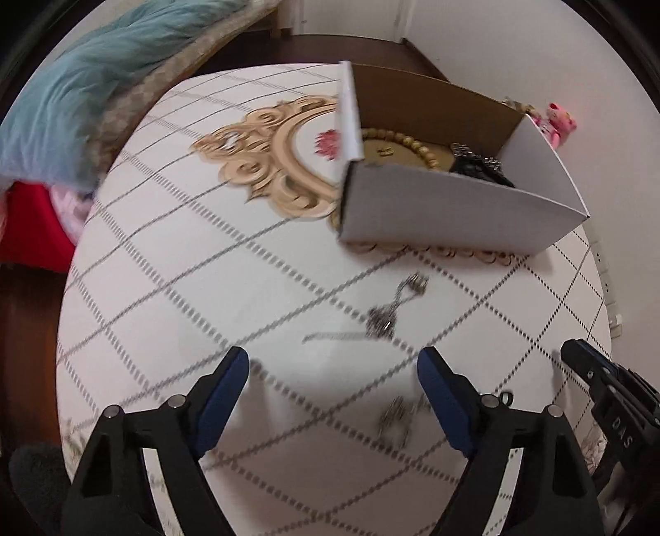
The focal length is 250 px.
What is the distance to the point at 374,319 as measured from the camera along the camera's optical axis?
0.468 feet

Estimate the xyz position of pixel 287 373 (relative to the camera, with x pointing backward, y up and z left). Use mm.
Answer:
(-129, -50, 24)

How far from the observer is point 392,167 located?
0.09m

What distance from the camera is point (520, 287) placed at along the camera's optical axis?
0.16m

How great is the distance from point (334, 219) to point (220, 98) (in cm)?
22.1

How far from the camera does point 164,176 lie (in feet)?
0.56

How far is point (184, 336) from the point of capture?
0.13 meters

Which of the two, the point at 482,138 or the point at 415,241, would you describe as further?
the point at 482,138

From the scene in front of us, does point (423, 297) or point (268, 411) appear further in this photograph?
point (423, 297)

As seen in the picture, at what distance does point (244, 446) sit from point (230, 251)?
0.12m

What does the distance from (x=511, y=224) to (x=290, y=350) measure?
15.5 cm

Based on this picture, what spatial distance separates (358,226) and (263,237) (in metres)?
0.06

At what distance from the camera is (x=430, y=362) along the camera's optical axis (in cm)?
10.0

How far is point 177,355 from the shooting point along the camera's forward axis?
0.12 m

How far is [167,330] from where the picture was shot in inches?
5.10

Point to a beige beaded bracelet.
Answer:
[413, 149]

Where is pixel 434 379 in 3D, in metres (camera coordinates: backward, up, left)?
(-0.093, -0.041, -0.042)

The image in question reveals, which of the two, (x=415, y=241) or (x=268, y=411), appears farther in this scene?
(x=415, y=241)
